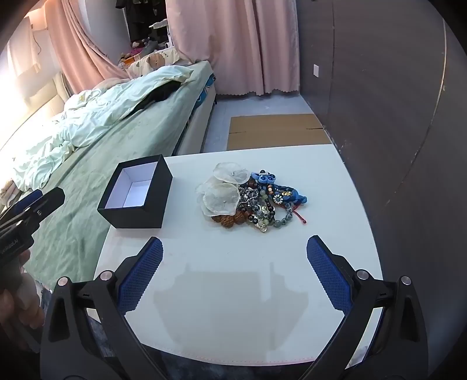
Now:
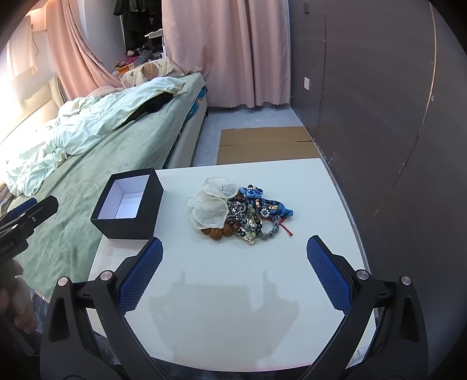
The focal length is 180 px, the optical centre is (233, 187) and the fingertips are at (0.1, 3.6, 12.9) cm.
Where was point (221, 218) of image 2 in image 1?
[233, 205]
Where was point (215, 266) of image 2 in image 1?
[226, 255]
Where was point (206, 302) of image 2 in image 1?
[215, 293]
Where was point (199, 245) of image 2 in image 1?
[209, 233]
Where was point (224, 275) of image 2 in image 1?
[235, 264]
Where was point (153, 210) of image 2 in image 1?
[161, 198]
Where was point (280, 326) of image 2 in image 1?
[288, 318]
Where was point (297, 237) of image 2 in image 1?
[311, 225]
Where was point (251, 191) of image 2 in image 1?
[263, 176]
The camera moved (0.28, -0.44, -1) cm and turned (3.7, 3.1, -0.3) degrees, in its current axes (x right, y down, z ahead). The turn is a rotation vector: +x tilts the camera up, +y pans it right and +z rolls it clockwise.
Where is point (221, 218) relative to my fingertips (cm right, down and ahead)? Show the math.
In image 1: (233, 205)
Lens distortion: small
Without the rotation = (233, 205) rotated by (-3.7, -3.1, 0.3) degrees = (223, 217)
Disparity in x = 223 − 221 = 2 px, too small to triangulate
Depth by eye ≈ 26.1 cm
Right of the camera = (x − centre x) × depth ÷ focal length = (221 − 233) × 26.1 ÷ 180 = -1.7 cm
Down from the camera = (y − centre y) × depth ÷ focal length = (218 − 187) × 26.1 ÷ 180 = 4.5 cm
Offset = (right, down, depth) − fingertips = (-1.7, 4.5, 26.1) − (0.1, 3.6, 12.9) = (-1.8, 0.9, 13.2) cm
If I closed now, would that point be between the fingertips? no
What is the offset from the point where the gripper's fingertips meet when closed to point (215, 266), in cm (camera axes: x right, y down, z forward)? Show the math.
In image 1: (226, 255)
Lens distortion: small
Without the rotation = (226, 255) rotated by (-3.7, -3.1, 0.3) degrees = (215, 269)
Disparity in y = 269 − 266 = 3 px, too small to triangulate
Depth by eye ≈ 23.4 cm
Right of the camera ≈ -2.6 cm
Down from the camera ≈ 11.1 cm
Offset = (right, down, depth) − fingertips = (-2.6, 11.1, 23.4) − (0.1, 3.6, 12.9) = (-2.7, 7.5, 10.5) cm
If I closed now, would that point be between the fingertips? no
